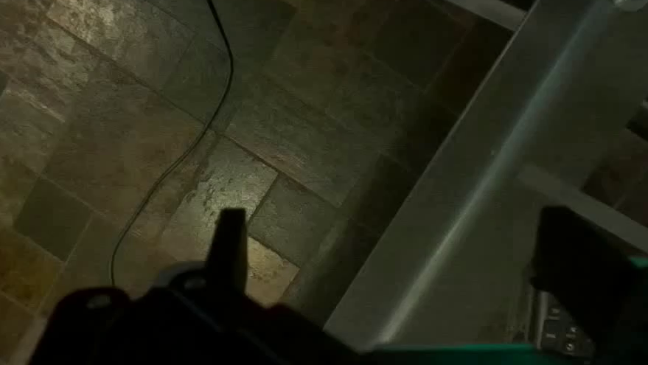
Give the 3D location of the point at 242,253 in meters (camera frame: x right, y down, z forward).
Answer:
(-0.021, 0.019, 0.142)

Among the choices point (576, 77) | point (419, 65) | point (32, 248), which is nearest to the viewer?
point (576, 77)

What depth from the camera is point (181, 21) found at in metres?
1.115

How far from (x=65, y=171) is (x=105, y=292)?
3.981ft

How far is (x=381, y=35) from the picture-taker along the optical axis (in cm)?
110.8

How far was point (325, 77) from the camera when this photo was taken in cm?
113.0

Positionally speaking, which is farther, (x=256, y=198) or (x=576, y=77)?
(x=256, y=198)

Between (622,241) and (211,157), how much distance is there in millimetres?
895

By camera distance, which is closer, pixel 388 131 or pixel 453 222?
pixel 453 222

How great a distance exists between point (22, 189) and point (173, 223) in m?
0.360

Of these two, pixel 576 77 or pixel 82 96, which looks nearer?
pixel 576 77

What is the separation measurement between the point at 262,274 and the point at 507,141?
904 millimetres

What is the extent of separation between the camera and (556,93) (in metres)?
0.395

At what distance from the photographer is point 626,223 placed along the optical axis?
1.343 ft

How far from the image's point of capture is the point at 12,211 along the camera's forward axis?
1.217 metres

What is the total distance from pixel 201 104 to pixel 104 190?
0.993 feet

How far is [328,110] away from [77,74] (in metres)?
0.553

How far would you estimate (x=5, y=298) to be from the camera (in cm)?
126.4

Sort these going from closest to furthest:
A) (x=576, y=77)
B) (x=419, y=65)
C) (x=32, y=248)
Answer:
1. (x=576, y=77)
2. (x=419, y=65)
3. (x=32, y=248)

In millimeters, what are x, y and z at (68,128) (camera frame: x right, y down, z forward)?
(-569, -120, 1172)

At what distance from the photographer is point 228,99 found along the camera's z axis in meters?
1.146

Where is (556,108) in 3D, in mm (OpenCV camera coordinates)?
(166, -54, 397)

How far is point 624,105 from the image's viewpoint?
39.3cm
